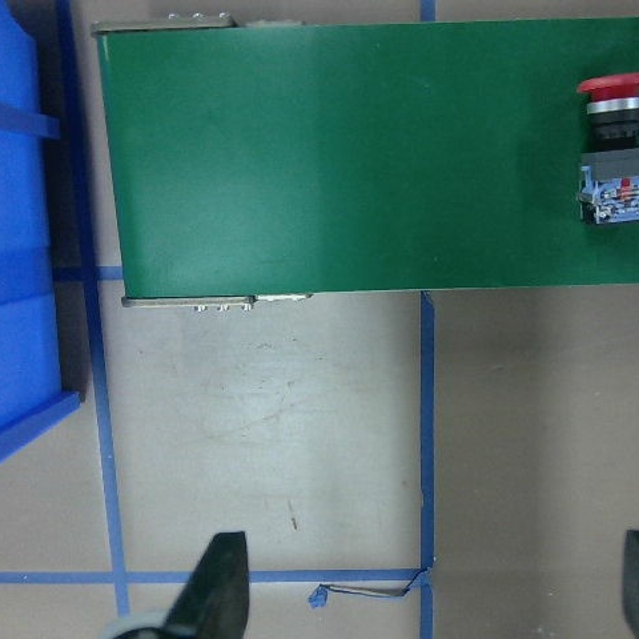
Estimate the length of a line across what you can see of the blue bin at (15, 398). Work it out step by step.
Physical size ≈ 25.8 cm
Edges: (21, 31), (21, 446)
Size in pixels = 446 − 31 = 415 px
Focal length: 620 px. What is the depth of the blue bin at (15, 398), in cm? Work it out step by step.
Depth = focal length × physical size ÷ size in pixels = 620 × 25.8 ÷ 415 = 38.5 cm
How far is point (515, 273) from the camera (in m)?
0.368
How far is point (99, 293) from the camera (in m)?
0.441
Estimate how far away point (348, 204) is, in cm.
36.2
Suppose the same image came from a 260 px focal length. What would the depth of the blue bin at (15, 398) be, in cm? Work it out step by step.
Depth = focal length × physical size ÷ size in pixels = 260 × 25.8 ÷ 415 = 16.2 cm
